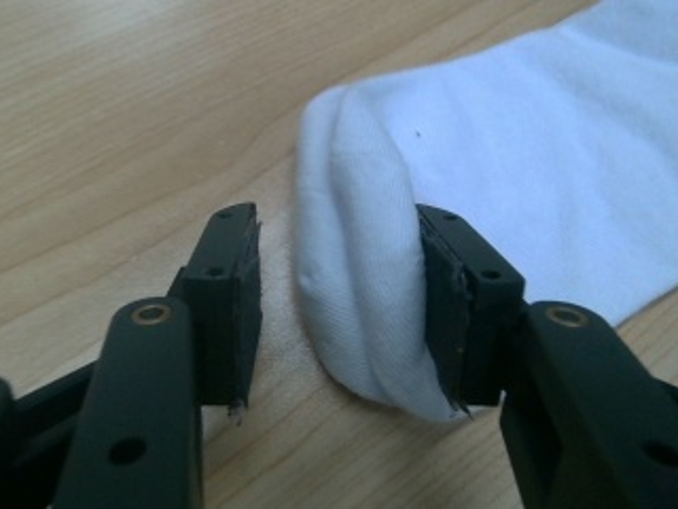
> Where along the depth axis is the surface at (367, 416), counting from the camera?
10.8 cm
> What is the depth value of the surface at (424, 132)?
13.5 cm
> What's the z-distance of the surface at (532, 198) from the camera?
13.5 cm
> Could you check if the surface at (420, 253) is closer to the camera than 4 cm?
no
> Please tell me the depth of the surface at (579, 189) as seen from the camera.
13.9 cm
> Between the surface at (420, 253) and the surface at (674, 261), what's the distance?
8.8 cm
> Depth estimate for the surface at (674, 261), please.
13.4 cm
